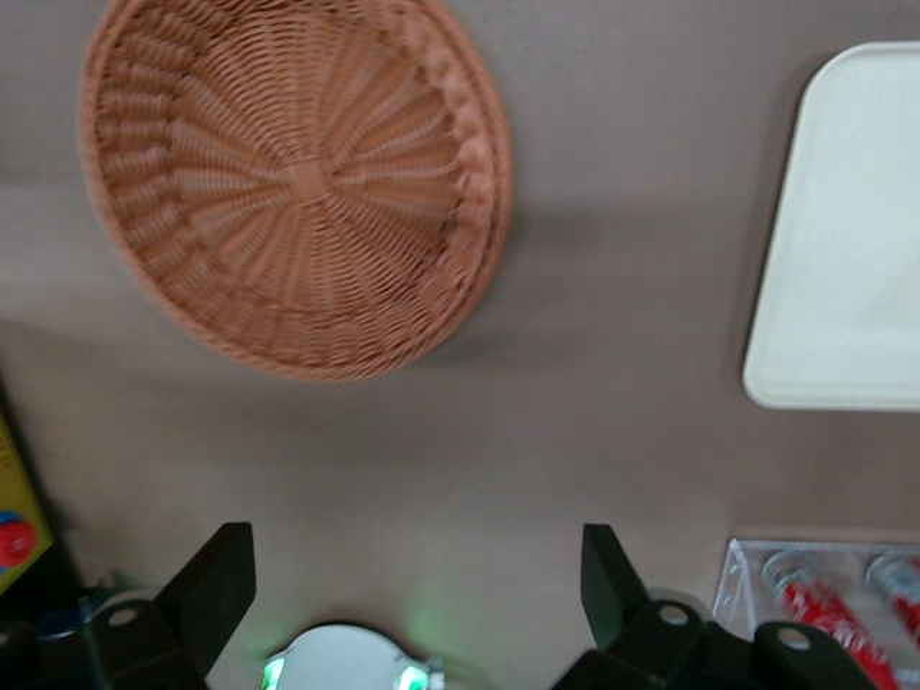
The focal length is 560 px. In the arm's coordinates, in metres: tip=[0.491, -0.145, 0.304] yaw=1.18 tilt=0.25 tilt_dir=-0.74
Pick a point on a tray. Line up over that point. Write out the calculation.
Tray: pixel (843, 243)
Where the gripper would land: (475, 286)
Offset right in the image ≈ 0.272 m
Offset up in the image ≈ 0.025 m
Image right, in the arm's axes = (cos(yaw), sin(yaw)) = (cos(1.18), sin(1.18)) = (0.381, 0.925)
Image up, in the arm's axes = (-sin(yaw), cos(yaw)) = (-0.925, 0.381)
Move = offset right · image right + offset up · image up = 0.272 · (0.381, 0.925) + 0.025 · (-0.925, 0.381) = (0.081, 0.261) m
Target = tip + move = (0.491, -0.145) + (0.081, 0.261) = (0.572, 0.116) m
Distance to move = √(0.081² + 0.261²) = 0.273 m
Lined up already (within 0.02 m)? 0.273 ≥ 0.02, so no
